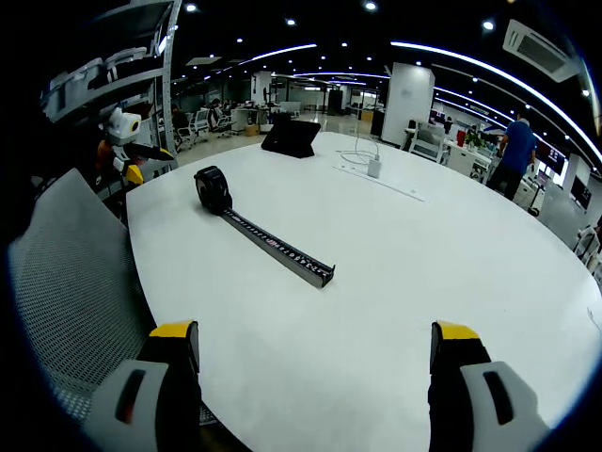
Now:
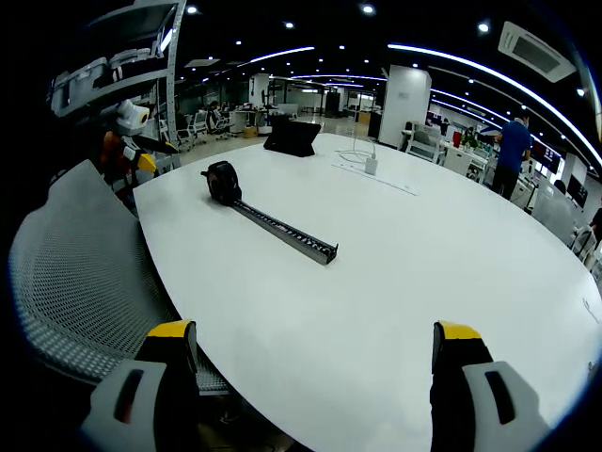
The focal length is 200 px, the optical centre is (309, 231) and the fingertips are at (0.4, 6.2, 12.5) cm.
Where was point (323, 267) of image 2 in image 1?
[319, 290]
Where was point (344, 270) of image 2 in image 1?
[341, 292]
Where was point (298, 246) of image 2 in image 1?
[291, 265]
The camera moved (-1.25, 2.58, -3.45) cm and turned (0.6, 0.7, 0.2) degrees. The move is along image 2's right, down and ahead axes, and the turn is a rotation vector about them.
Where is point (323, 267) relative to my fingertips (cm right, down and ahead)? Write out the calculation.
Match in image 1: (319, 290)
Lens distortion: small
Without the rotation = (319, 290) rotated by (-0.6, -0.7, -0.2) degrees = (317, 292)
Disparity in y = 292 - 267 = 25 px
Pixels from centre = 292 - 231 = 61 px
Depth = (focal length * move down - pixels from centre * move ahead) / disparity = (200 * 2.58 - 61 * (-3.45)) / 25 = (516 - (-210.45)) / 25 = 726.45 / 25 = 29.1 cm
Right of the camera = (x - centre x) * depth / focal length = (323 - 309) * 29.1 / 200 = 2.0 cm
Down from the camera = (y - centre y) * depth / focal length = (267 - 231) * 29.1 / 200 = 5.2 cm
Offset = (right, down, depth) - fingertips = (2.0, 5.2, 29.1) - (0.4, 6.2, 12.5) = (1.6, -1.0, 16.6) cm
Between the fingers? no
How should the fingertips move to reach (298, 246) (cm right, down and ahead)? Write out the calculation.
Match in image 1: (291, 265)
Lens distortion: small
Without the rotation = (291, 265) rotated by (-0.6, -0.7, -0.2) degrees = (289, 267)
Disparity in y = 267 - 246 = 21 px
Pixels from centre = 267 - 231 = 36 px
Depth = (focal length * move down - pixels from centre * move ahead) / disparity = (200 * 2.58 - 36 * (-3.45)) / 21 = (516 - (-124.2)) / 21 = 640.2 / 21 = 30.5 cm
Right of the camera = (x - centre x) * depth / focal length = (298 - 309) * 30.5 / 200 = -1.7 cm
Down from the camera = (y - centre y) * depth / focal length = (246 - 231) * 30.5 / 200 = 2.3 cm
Offset = (right, down, depth) - fingertips = (-1.7, 2.3, 30.5) - (0.4, 6.2, 12.5) = (-2.1, -3.9, 18.0) cm
Between the fingers? no
